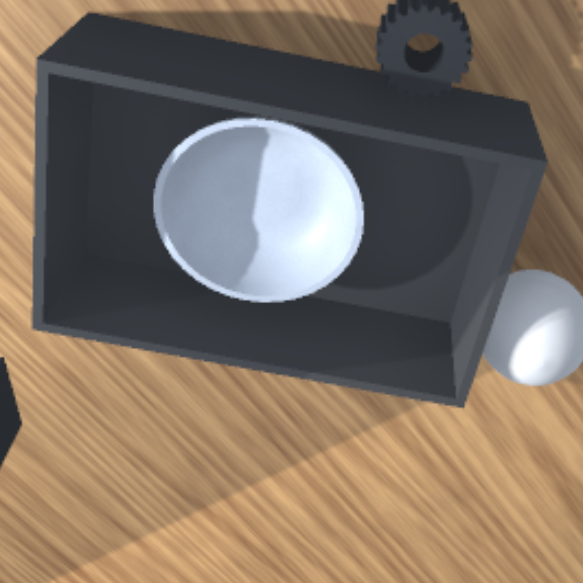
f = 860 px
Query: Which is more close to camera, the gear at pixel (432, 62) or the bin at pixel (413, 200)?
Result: gear
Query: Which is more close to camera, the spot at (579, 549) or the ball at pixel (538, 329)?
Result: ball at pixel (538, 329)
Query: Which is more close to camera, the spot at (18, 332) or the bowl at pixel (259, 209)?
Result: bowl at pixel (259, 209)
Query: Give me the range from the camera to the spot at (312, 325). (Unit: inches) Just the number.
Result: 14.8
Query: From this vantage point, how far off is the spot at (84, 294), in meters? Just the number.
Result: 0.370
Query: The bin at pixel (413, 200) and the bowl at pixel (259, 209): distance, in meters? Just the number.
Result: 0.065
